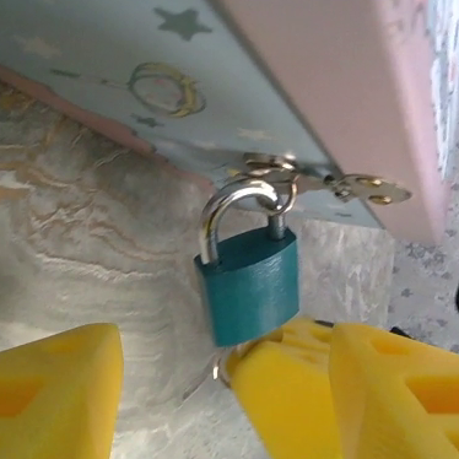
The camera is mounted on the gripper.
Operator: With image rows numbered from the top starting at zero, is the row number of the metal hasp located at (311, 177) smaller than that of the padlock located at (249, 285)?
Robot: yes
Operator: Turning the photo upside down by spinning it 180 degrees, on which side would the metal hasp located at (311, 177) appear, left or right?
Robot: left
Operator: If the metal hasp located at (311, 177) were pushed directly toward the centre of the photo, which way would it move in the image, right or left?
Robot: left
